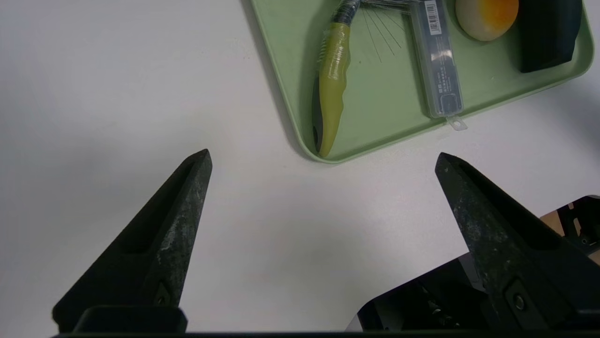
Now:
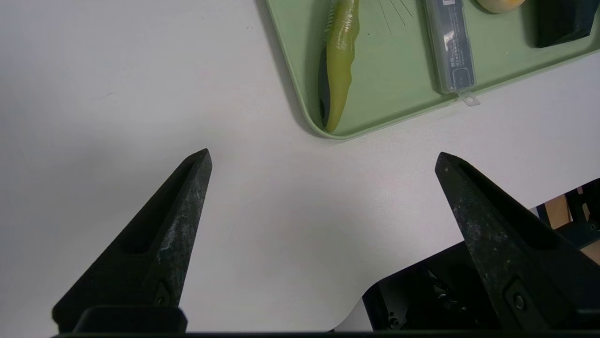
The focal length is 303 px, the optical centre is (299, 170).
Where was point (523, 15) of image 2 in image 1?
[508, 42]
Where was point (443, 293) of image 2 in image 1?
[438, 308]
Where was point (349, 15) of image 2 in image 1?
[340, 47]
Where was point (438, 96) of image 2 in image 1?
[427, 121]
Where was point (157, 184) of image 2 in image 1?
hidden
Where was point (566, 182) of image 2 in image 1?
[556, 199]
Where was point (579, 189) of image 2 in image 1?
[570, 205]
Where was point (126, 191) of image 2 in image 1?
[127, 215]
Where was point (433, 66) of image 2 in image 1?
[422, 92]
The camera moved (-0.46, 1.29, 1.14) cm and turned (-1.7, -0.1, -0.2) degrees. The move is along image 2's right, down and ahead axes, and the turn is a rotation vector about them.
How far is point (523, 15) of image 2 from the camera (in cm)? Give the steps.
Same point in image 1: (508, 42)
Lens distortion: small
Without the rotation = (508, 42) rotated by (1.7, 0.1, 0.2) degrees = (512, 32)
Shift in y = 32 - 15 = 17 px
Pixels from centre = 32 - 170 = -138 px
Depth = (focal length * move down - pixels from centre * move ahead) / shift = (303 * 1.29 - (-138) * 1.14) / 17 = (390.87 - (-157.32)) / 17 = 548.19 / 17 = 32.2 cm
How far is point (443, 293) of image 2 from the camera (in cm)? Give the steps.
Same point in image 1: (438, 308)
Lens distortion: small
Without the rotation = (438, 308) rotated by (1.7, 0.1, 0.2) degrees = (436, 298)
Shift in x = 436 - 443 = -7 px, too small to triangulate
Depth by eye: about 43.0 cm
